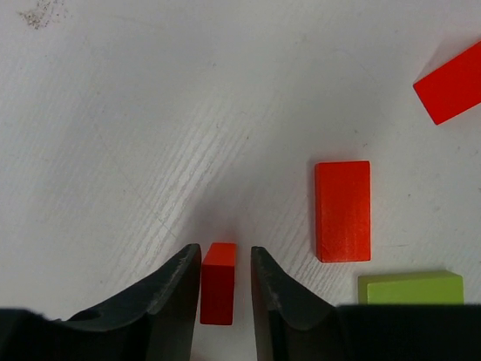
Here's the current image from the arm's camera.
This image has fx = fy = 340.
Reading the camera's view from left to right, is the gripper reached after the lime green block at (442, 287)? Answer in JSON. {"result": "no"}
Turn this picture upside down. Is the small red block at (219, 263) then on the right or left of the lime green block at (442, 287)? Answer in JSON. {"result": "right"}
